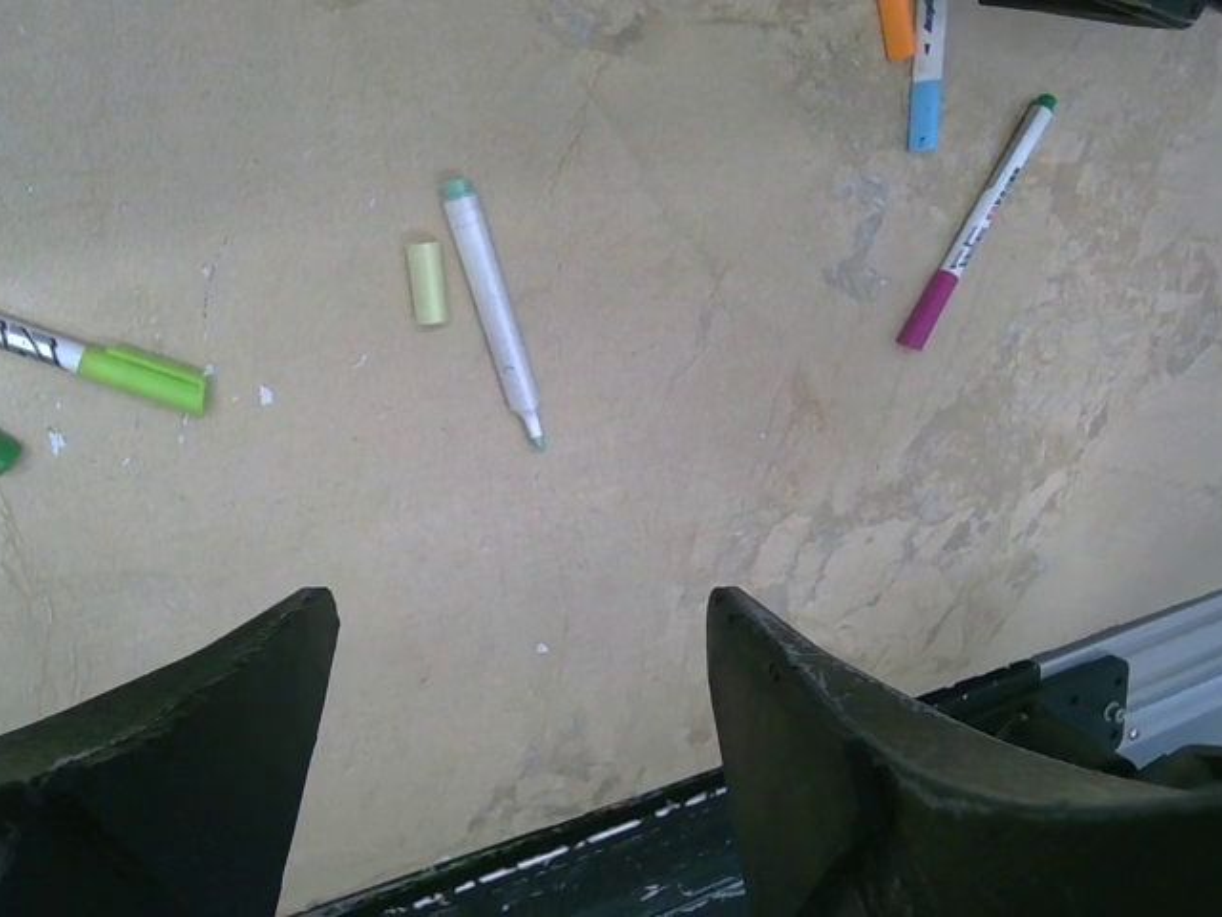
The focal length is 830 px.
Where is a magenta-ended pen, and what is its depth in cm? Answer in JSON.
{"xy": [934, 297], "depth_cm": 40.2}
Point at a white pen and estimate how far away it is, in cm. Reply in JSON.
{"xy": [468, 228], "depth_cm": 30.9}
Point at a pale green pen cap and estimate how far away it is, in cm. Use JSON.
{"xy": [119, 367], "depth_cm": 27.6}
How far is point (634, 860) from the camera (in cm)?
42.5
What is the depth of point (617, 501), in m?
0.373
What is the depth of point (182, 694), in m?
0.091
